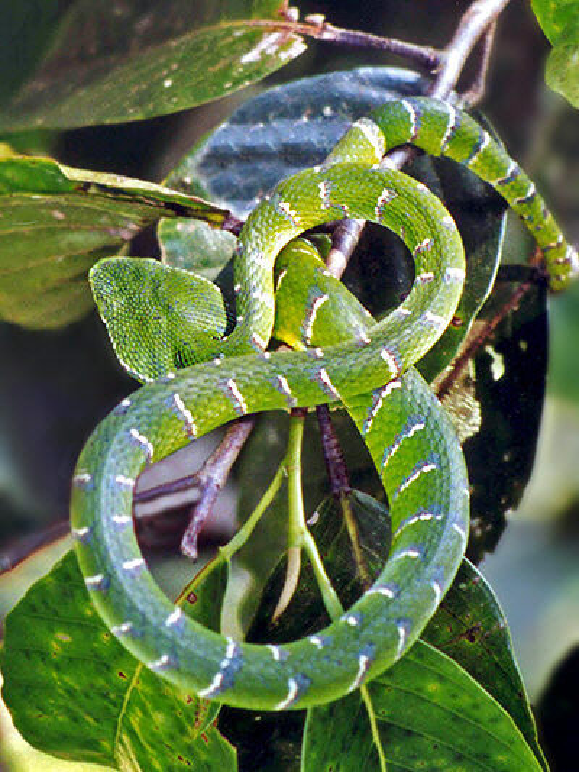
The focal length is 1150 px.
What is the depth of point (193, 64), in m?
0.374
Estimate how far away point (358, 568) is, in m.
0.307
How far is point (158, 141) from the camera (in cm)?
40.6
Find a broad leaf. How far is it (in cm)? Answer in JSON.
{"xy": [446, 632], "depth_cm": 30.2}
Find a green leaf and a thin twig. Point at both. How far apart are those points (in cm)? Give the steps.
Green leaf: at (307, 142), depth ≈ 38.1 cm
Thin twig: at (353, 39), depth ≈ 39.2 cm
Gap across the image ≈ 4.1 cm
Depth gap = 39.2 - 38.1 = 1.1 cm
Total distance = √(gap across the image² + depth gap²) = √(4.1² + 1.1²) = 4.2 cm
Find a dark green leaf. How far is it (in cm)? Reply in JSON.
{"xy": [507, 413], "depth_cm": 35.4}
